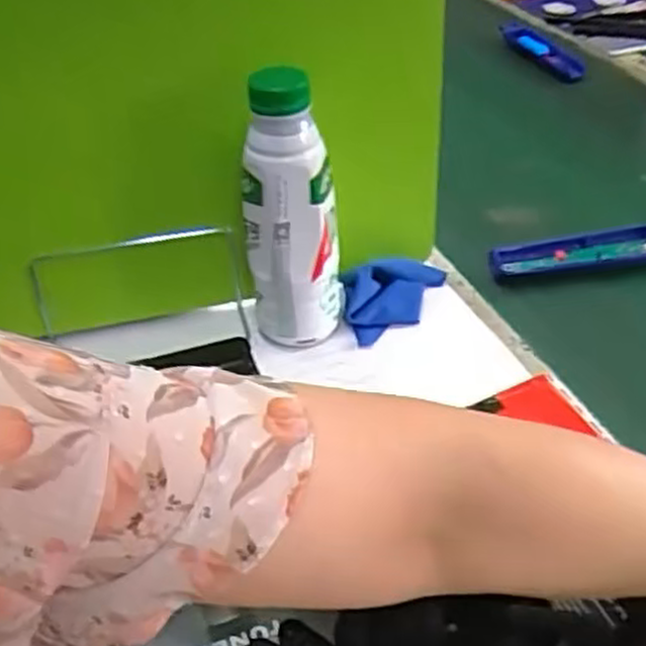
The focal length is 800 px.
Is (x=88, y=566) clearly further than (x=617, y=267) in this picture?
No

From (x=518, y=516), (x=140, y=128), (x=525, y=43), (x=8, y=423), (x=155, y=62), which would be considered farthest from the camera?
(x=525, y=43)

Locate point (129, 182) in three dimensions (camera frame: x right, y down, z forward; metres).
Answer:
(-0.154, -0.112, 0.636)

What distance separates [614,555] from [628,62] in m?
0.866

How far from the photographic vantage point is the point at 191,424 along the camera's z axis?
280mm

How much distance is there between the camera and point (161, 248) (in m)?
0.624

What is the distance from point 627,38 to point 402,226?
0.619 metres

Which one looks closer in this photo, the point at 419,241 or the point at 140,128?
the point at 140,128

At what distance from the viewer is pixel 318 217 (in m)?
0.540

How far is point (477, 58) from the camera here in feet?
3.527

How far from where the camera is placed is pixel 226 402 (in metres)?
0.295

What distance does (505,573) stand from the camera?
0.335 meters

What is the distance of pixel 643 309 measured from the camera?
25.47 inches

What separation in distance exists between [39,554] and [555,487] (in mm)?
198

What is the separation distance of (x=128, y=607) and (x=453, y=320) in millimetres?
396

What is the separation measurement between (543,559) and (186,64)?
1.241 ft

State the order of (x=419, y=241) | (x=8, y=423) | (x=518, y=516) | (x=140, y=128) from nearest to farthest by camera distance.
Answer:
1. (x=8, y=423)
2. (x=518, y=516)
3. (x=140, y=128)
4. (x=419, y=241)

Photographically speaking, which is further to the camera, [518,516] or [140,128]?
[140,128]

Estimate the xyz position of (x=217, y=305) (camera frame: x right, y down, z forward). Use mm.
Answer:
(-85, -14, 649)

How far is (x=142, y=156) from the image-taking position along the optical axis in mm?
612

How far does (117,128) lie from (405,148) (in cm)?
21.2

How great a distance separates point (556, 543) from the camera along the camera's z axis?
0.330 meters

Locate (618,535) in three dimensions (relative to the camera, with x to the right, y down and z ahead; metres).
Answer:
(0.123, 0.088, 0.332)
